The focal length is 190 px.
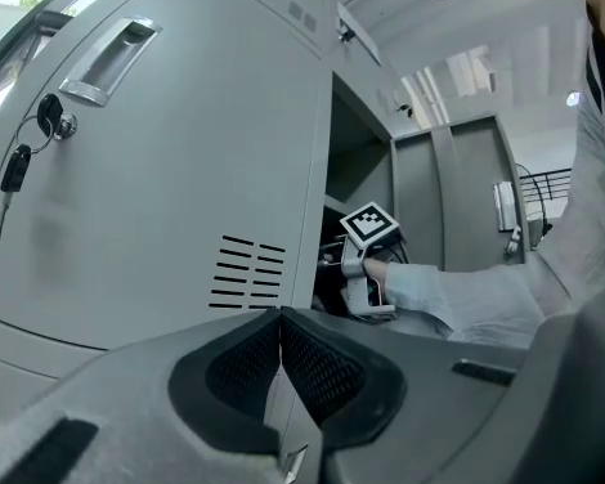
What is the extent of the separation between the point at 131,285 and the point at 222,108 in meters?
0.159

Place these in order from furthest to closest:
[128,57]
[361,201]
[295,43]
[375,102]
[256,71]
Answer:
[361,201], [375,102], [295,43], [256,71], [128,57]

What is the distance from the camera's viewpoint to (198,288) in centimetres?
13.1

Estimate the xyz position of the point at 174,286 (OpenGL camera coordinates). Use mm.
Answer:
(-88, -34, -119)

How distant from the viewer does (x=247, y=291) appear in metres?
0.161

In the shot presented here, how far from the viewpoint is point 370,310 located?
24.2cm

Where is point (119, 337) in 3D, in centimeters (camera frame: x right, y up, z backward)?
(-11.6, -7.0, -9.1)

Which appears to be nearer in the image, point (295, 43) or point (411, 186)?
point (295, 43)

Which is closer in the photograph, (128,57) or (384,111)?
(128,57)

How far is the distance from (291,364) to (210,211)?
11.7 centimetres

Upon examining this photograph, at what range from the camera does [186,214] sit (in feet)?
0.402

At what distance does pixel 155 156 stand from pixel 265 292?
0.144 m

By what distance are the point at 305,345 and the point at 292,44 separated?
13.75 inches

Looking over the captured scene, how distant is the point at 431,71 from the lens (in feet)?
8.916

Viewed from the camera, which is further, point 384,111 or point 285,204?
point 384,111

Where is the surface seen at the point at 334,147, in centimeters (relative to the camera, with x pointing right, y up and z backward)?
(9.6, 26.5, -51.4)

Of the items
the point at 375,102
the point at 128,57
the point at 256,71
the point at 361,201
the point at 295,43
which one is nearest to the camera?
the point at 128,57

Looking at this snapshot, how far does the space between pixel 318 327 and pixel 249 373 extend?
39 millimetres

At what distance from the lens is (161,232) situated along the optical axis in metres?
0.111

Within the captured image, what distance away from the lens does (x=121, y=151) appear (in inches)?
3.40

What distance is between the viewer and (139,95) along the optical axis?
0.087 metres

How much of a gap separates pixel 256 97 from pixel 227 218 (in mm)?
130

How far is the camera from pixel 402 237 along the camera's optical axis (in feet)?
0.940
